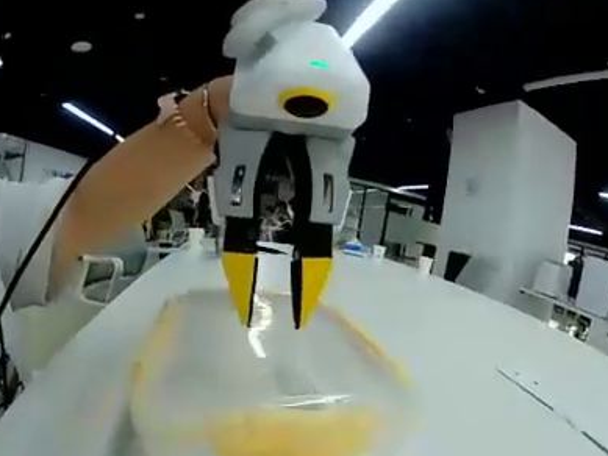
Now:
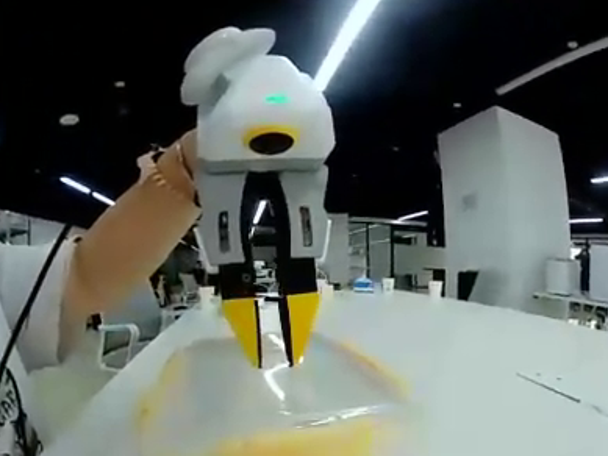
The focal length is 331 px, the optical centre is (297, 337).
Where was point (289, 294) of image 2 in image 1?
[304, 258]
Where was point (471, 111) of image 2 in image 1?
[493, 100]
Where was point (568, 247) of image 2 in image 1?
[563, 251]
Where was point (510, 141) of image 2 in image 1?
[526, 137]
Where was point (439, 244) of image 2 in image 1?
[435, 221]
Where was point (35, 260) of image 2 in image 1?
[35, 198]
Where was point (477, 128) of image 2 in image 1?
[496, 118]
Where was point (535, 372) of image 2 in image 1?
[515, 372]
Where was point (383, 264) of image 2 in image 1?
[375, 229]
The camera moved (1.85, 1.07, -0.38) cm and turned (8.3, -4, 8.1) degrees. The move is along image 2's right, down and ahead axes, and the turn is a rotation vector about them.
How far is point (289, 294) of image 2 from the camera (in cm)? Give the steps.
Same point in image 1: (304, 258)
Lens distortion: small
With the camera's turn undone = (304, 258) rotated by (-8.3, 4, -8.1) degrees = (319, 305)
Parallax in x = 319 - 289 = 30 px
Pixels from centre = 319 - 297 = 22 px
Depth = (focal length × move right - pixels from centre × move ahead) / parallax = (331 × 1.85 - 22 × (-0.38)) / 30 = (612.35 - (-8.36)) / 30 = 620.71 / 30 = 20.7 cm
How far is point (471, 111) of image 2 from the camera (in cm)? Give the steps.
Same point in image 1: (493, 100)
Lens distortion: too large to triangulate
Estimated depth ≈ 249.9 cm
